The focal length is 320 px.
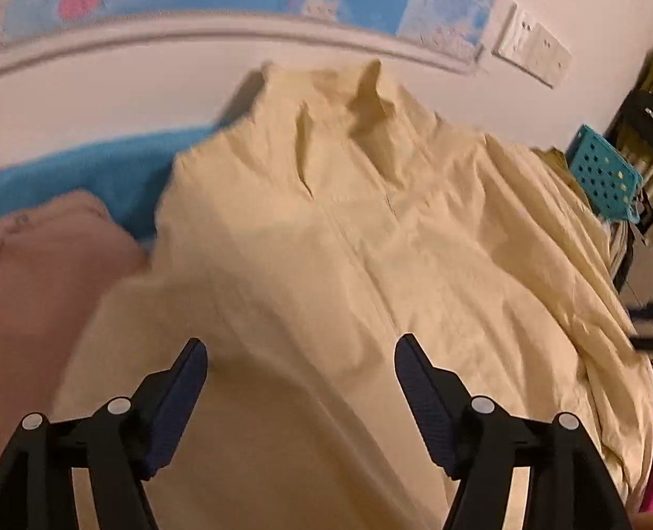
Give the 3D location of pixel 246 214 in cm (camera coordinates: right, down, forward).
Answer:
(-5.6, -3.6, 22.1)

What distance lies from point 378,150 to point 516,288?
180 mm

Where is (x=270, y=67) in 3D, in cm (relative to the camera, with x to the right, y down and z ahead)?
(-4.5, -17.2, 24.0)

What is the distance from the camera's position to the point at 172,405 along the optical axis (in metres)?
0.076

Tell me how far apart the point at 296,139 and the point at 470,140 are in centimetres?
17.9

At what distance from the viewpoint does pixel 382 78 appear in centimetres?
28.4

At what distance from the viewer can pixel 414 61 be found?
11.66 inches

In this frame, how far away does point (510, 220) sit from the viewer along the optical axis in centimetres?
28.9

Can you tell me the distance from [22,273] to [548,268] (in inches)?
17.26

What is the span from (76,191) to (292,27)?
23.3 centimetres

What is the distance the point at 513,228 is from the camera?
28.7 centimetres

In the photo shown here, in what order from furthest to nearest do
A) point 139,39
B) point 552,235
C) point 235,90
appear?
point 552,235, point 235,90, point 139,39

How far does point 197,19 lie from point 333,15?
0.118m

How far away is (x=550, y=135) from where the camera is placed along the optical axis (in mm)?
570

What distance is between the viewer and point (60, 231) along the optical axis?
173 mm

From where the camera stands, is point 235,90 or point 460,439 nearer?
point 460,439

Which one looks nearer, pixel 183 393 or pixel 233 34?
pixel 183 393

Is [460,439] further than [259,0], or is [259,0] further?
[259,0]

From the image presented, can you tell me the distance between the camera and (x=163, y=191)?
26.1 centimetres

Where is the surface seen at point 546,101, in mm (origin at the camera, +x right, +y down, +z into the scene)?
(439, -312, 464)

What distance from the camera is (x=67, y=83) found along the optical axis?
158 mm

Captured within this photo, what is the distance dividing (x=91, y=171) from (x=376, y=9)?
29.8 centimetres

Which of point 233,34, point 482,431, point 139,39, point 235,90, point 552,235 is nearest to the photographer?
point 482,431
